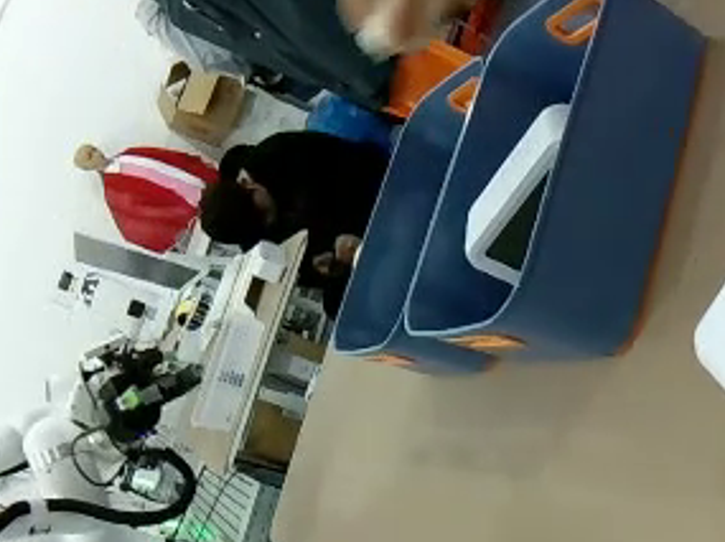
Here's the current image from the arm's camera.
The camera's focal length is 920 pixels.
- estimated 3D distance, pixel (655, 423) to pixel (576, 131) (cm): 19
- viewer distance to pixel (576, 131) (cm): 56
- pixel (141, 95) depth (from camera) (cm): 511
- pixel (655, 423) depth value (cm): 52
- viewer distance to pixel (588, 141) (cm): 56
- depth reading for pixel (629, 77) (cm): 58
